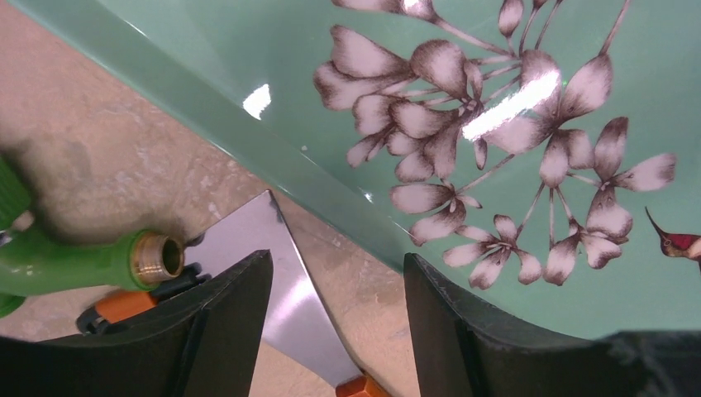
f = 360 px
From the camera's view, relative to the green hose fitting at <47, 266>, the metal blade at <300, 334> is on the right.
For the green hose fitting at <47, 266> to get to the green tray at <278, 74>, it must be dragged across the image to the right.
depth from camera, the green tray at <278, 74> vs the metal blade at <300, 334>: closer
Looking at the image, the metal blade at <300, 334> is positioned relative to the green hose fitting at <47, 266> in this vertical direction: down.
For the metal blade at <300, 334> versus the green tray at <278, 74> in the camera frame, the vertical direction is down.
